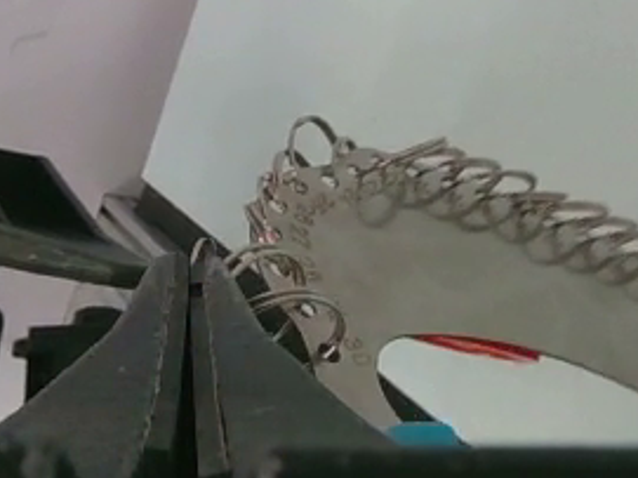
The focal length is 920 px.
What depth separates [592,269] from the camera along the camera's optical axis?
21.5 cm

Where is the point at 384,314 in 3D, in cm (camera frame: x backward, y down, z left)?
(-20.2, 1.6, -1.4)

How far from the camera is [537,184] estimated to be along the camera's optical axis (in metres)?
0.44

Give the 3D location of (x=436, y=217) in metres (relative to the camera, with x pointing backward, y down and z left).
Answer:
(-0.205, -0.005, -0.025)

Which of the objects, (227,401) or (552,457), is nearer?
(552,457)

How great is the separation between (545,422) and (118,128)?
0.51 meters

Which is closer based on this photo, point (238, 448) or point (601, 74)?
point (238, 448)

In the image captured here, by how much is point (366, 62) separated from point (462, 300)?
0.38 m

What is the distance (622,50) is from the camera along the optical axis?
0.42m

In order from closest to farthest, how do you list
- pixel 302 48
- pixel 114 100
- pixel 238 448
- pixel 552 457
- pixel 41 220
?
pixel 552 457, pixel 238 448, pixel 41 220, pixel 302 48, pixel 114 100

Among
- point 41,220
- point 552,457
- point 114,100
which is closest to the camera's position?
point 552,457

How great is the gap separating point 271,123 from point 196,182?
102 millimetres

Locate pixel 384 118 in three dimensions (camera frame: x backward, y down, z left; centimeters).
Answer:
(-54.4, -7.1, -3.7)

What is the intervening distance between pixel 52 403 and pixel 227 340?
0.079ft

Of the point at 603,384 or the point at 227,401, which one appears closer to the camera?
the point at 227,401

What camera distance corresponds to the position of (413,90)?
529mm

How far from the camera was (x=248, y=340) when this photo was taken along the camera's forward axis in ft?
0.34

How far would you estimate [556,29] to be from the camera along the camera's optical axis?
0.45 metres

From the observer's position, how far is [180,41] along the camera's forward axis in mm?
811

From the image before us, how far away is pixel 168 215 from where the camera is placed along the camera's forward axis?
2.444ft

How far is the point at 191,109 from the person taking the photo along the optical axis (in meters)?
0.74

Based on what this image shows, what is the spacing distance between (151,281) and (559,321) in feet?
0.39

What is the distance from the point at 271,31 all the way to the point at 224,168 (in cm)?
10.6
